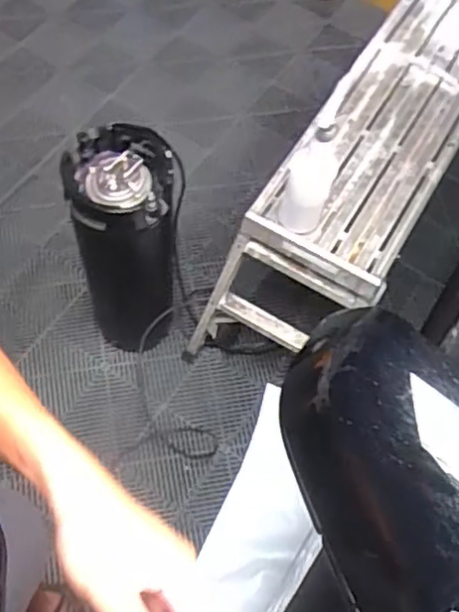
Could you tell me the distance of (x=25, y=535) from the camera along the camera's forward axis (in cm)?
84.5

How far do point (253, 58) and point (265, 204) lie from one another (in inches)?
40.42

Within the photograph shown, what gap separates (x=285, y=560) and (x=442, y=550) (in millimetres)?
1144

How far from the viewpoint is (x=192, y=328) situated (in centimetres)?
162.2

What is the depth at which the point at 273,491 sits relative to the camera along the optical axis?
1532mm

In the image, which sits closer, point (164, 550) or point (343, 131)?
point (164, 550)

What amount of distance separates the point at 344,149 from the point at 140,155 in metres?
0.44

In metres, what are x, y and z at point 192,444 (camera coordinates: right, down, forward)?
(-0.097, 0.358, 1.544)

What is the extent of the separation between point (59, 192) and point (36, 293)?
1.079 feet

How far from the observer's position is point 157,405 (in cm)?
158.2

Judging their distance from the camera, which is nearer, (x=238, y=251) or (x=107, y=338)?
(x=238, y=251)

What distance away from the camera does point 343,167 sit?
1319 mm

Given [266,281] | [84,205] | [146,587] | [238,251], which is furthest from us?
[266,281]

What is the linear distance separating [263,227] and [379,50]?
1.827 ft

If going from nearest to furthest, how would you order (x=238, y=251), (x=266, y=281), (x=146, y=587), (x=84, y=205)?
(x=146, y=587), (x=84, y=205), (x=238, y=251), (x=266, y=281)

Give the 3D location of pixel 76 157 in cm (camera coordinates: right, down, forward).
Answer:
(-29.0, -27.9, 117.2)

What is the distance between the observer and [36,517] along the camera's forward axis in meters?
0.85

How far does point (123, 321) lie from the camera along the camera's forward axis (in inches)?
60.05

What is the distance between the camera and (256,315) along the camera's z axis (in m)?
1.45

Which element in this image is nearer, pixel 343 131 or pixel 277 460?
pixel 343 131

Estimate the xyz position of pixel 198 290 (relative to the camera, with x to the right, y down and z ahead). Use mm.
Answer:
(-90, -43, 1746)

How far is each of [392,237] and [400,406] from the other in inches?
35.42

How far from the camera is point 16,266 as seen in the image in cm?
185.2
